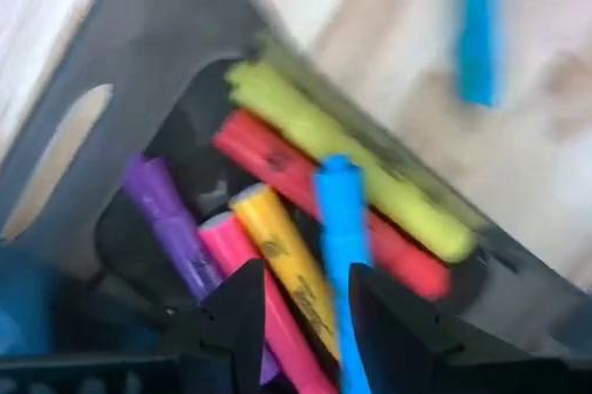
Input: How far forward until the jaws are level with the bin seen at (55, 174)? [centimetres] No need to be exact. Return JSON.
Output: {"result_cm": 7}
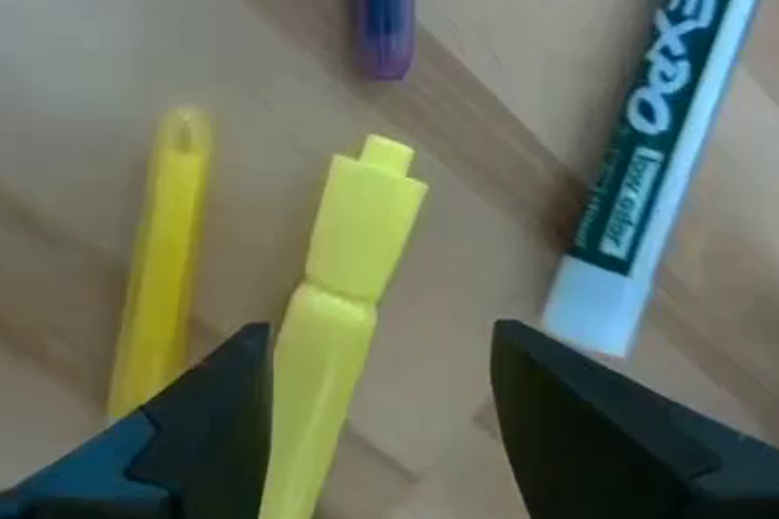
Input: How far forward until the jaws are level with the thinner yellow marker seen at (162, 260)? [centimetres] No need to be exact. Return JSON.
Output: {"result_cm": 2}
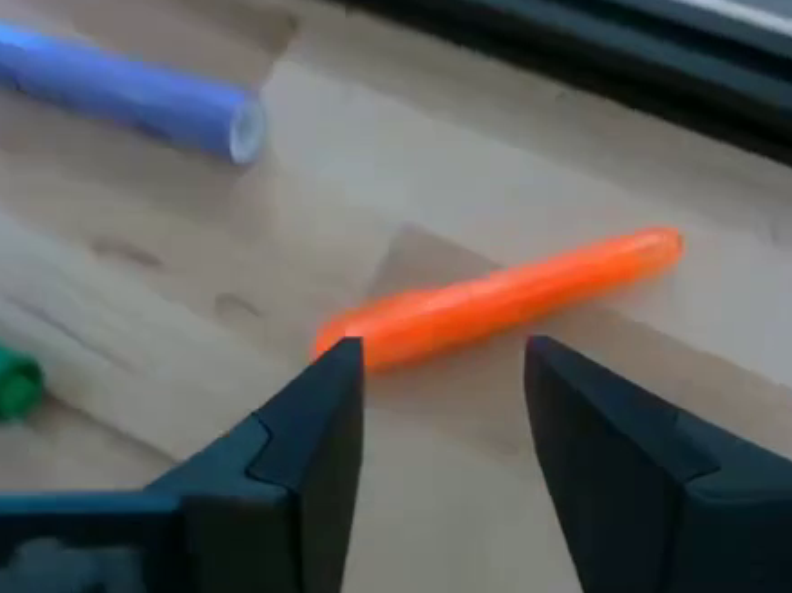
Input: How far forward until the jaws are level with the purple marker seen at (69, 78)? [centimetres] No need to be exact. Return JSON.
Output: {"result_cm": 7}
